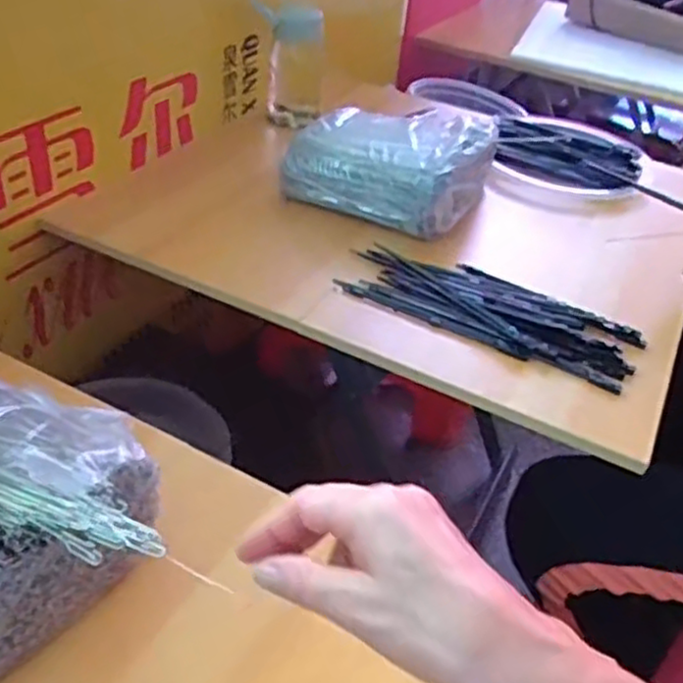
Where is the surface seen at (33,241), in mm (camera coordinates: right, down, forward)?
(-301, -97, 713)

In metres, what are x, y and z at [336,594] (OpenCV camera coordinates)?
(-0.002, 0.102, 0.295)

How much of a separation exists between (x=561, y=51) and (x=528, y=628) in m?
1.501

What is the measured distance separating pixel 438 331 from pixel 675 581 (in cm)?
29.1

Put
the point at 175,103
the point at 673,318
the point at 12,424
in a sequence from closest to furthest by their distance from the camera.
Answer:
1. the point at 12,424
2. the point at 673,318
3. the point at 175,103

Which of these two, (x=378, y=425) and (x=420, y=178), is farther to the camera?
(x=378, y=425)

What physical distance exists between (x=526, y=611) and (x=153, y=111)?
697 mm

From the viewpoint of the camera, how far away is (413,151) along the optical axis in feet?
2.413

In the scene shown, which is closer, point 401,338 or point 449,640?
point 449,640

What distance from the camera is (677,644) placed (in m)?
0.693

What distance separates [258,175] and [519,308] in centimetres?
41.1

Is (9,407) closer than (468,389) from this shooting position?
Yes

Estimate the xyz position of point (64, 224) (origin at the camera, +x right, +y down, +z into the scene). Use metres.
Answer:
(-0.278, -0.118, 0.731)

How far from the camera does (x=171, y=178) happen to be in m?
0.913

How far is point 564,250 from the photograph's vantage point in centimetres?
78.4

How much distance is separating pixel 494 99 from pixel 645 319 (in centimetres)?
59.9

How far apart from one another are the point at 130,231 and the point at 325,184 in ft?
0.778

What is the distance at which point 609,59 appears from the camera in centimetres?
150.4

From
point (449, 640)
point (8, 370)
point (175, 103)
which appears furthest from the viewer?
point (175, 103)

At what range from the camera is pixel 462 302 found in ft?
2.134

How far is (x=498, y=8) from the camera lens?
1812 mm

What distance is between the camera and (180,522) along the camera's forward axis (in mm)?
430

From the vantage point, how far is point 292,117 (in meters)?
0.949
